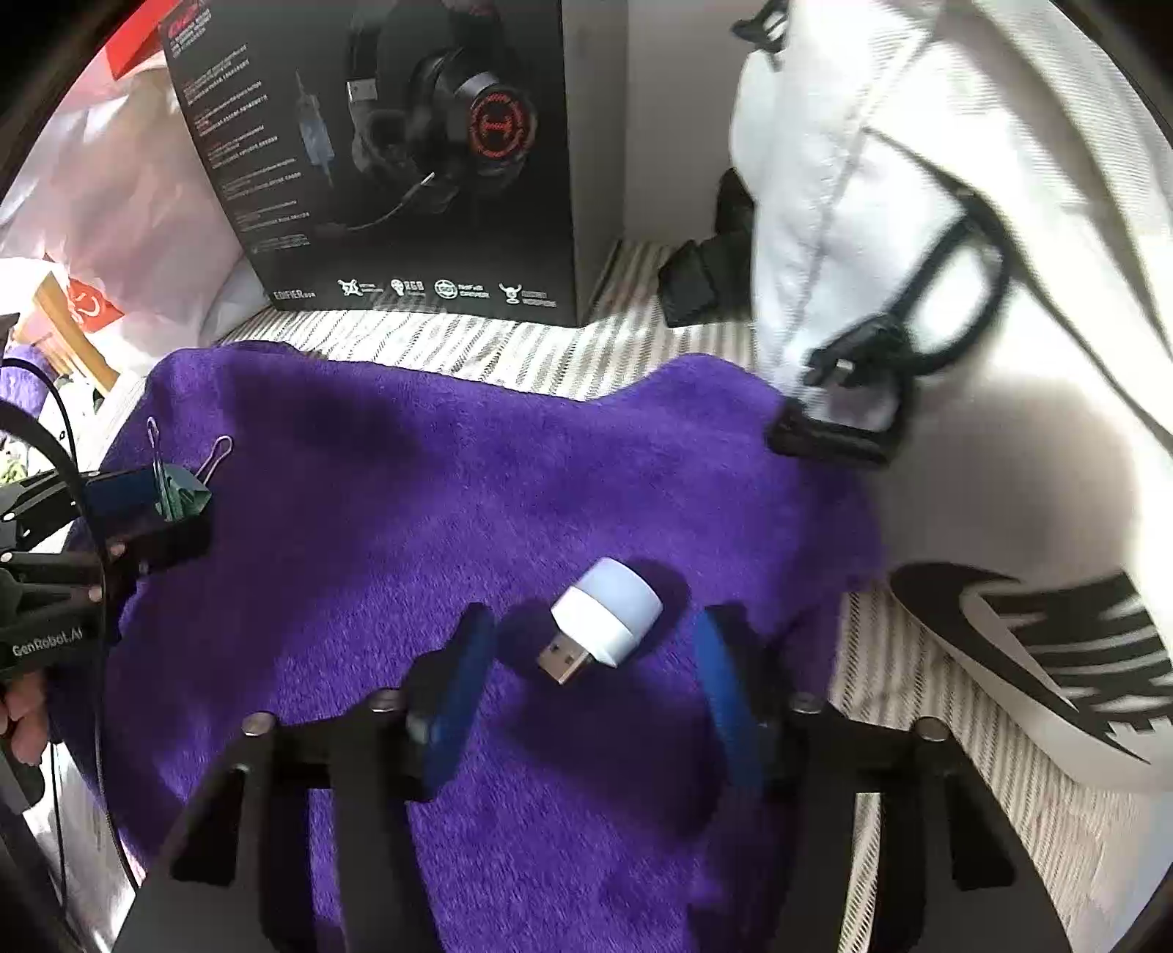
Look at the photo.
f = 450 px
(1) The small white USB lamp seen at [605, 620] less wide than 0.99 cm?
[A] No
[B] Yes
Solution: A
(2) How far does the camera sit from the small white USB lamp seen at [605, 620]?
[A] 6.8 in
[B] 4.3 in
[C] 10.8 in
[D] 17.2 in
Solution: B
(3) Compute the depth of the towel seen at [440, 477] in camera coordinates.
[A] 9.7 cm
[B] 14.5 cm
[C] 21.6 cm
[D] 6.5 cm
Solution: B
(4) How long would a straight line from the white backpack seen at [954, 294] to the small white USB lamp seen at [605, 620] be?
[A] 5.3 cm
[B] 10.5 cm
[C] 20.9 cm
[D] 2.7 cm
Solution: B
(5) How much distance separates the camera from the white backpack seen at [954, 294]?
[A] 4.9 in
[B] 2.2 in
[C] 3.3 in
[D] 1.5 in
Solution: B
